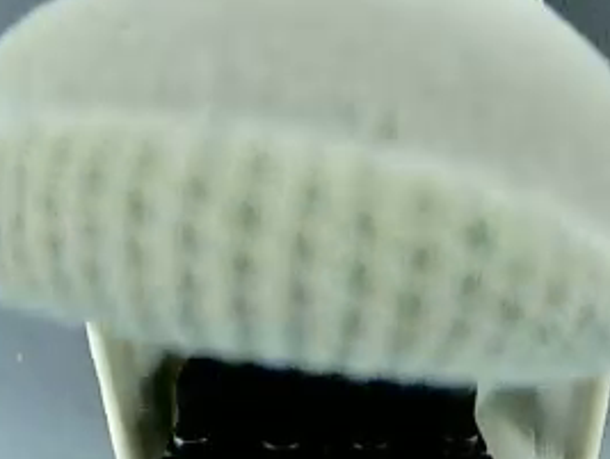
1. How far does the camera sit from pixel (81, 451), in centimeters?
19.8 centimeters.
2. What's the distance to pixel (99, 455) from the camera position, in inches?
7.7 inches.
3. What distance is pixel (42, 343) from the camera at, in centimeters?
17.5 centimeters.
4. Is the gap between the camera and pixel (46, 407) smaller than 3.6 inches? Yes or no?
No.
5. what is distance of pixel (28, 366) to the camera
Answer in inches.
7.2 inches.
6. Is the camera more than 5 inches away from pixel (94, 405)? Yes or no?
Yes.
